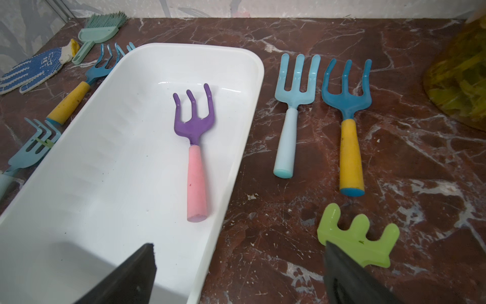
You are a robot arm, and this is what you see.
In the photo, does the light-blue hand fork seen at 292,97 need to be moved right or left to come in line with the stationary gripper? left
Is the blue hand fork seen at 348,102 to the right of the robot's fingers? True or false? true
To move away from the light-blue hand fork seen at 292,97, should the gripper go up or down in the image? down
